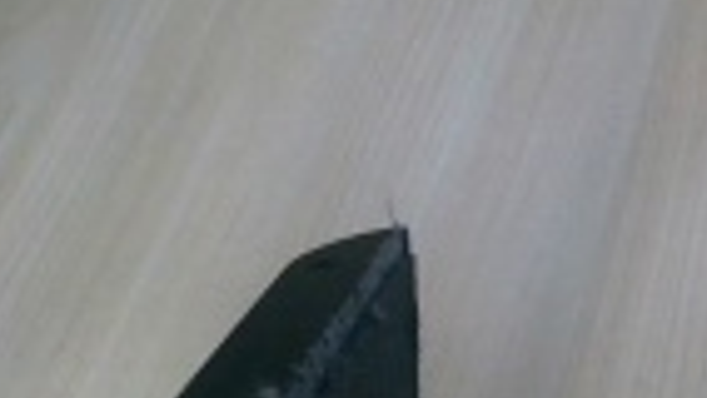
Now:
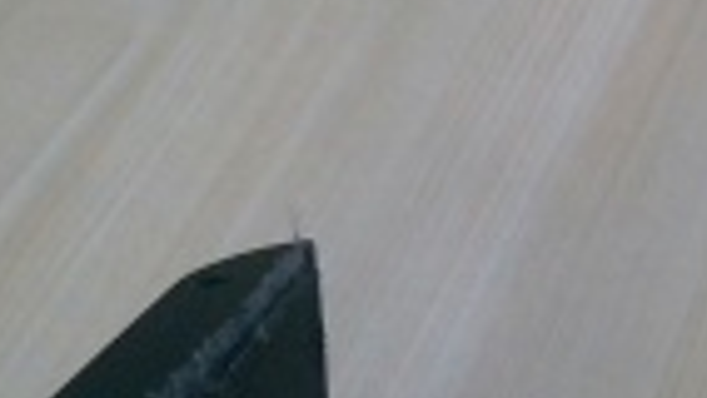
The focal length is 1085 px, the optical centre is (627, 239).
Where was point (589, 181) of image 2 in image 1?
[474, 211]
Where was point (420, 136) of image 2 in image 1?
[306, 181]
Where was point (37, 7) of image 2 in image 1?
out of view
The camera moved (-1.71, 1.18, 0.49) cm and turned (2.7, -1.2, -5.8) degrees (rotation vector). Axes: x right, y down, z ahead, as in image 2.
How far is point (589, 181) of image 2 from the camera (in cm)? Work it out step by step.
Match in image 1: (474, 211)
Lens distortion: small
Corrected for the turn = (474, 211) rotated by (-2.7, 1.2, 5.8) degrees = (498, 248)
Disparity in x = 498 − 589 = -91 px
Pixels from centre = 498 − 627 = -129 px
Depth = (focal length × move right − pixels from centre × move ahead) ÷ disparity = (1085 × (-1.71) − (-129) × 0.49) ÷ (-91) = (-1855.35 − (-63.21)) ÷ (-91) = -1792.14 ÷ (-91) = 19.7 cm
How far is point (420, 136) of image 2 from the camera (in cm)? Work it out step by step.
Match in image 1: (306, 181)
Lens distortion: small
Corrected for the turn = (306, 181) rotated by (-2.7, 1.2, 5.8) degrees = (336, 202)
Disparity in x = 336 − 420 = -84 px
Pixels from centre = 336 − 627 = -291 px
Depth = (focal length × move right − pixels from centre × move ahead) ÷ disparity = (1085 × (-1.71) − (-291) × 0.49) ÷ (-84) = (-1855.35 − (-142.59)) ÷ (-84) = -1712.76 ÷ (-84) = 20.4 cm
